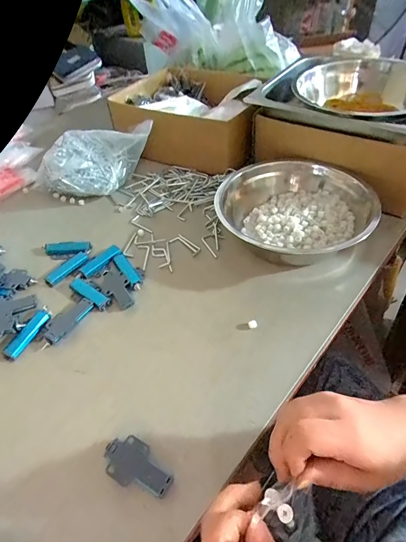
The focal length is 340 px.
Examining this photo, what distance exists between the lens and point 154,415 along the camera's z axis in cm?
39.2

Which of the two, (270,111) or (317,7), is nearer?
(270,111)

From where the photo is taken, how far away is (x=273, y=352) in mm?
453

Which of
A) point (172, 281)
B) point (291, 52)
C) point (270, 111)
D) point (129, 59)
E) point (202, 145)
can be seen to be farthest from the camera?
point (129, 59)

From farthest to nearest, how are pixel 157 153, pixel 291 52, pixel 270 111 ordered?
1. pixel 291 52
2. pixel 157 153
3. pixel 270 111

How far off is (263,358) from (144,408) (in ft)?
0.538

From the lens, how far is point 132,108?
2.422ft

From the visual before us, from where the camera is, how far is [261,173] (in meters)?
0.609

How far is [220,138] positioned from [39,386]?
20.64 inches

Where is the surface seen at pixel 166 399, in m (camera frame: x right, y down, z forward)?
(-0.044, 0.154, 0.404)

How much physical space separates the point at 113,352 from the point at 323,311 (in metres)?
0.298

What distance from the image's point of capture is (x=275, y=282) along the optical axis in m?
0.503

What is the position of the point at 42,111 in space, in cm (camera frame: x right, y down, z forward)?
(-53.0, -52.7, 111.8)

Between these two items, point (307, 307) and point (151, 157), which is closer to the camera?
point (307, 307)

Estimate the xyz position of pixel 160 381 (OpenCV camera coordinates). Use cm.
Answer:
(-5.2, 13.6, 41.6)

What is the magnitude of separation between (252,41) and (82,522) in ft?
3.097

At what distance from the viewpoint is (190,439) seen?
376 mm

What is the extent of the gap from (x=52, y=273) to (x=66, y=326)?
122 millimetres

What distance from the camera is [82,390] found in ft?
1.385

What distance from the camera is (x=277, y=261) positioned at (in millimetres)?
538

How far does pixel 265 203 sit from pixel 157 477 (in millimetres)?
466

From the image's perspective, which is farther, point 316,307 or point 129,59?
point 129,59

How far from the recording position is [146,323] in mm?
469
